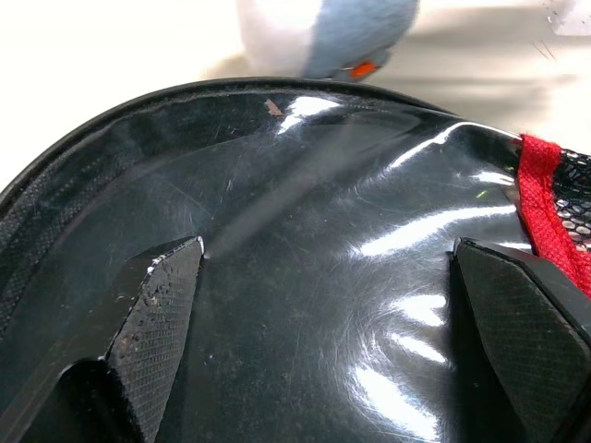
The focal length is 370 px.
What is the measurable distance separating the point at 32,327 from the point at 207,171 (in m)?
0.064

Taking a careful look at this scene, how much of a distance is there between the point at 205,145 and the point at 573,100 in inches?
6.18

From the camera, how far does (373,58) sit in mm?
146

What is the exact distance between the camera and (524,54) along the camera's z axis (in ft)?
0.569

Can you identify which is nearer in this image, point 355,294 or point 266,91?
point 355,294

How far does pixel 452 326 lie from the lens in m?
0.093

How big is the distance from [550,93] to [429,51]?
0.056m

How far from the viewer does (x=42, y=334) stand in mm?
94

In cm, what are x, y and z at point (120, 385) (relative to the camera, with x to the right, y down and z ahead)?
(-2.8, 2.6, 5.9)

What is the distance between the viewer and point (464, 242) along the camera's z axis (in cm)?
9.8

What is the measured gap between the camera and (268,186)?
11.2 cm

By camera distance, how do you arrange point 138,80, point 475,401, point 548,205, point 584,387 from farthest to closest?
point 138,80 > point 548,205 > point 475,401 > point 584,387

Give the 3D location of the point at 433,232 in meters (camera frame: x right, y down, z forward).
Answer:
(0.040, 0.003, 0.105)

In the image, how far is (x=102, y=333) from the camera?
5.9 cm

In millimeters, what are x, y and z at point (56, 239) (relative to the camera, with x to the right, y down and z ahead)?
(-71, 5, 108)

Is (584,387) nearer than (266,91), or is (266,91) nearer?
(584,387)

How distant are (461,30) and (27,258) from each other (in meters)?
0.208

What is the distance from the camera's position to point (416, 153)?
0.115 metres

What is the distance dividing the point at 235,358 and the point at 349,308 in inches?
1.25

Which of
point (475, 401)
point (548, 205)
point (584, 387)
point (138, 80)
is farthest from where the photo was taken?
point (138, 80)

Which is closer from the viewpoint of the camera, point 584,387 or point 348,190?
point 584,387

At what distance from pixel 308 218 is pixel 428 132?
0.052m

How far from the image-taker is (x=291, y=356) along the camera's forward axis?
9.0cm
